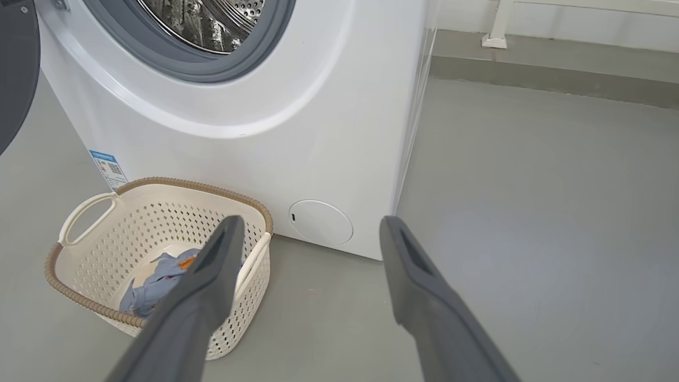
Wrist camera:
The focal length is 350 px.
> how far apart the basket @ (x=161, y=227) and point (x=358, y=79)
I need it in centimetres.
41.5 cm
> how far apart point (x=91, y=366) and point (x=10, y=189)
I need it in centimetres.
52.2 cm
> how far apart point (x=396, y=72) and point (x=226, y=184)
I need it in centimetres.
31.1 cm
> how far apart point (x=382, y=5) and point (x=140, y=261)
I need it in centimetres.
51.6 cm
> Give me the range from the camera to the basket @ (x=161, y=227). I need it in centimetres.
55.2 cm
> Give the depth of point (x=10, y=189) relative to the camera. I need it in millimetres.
676 mm
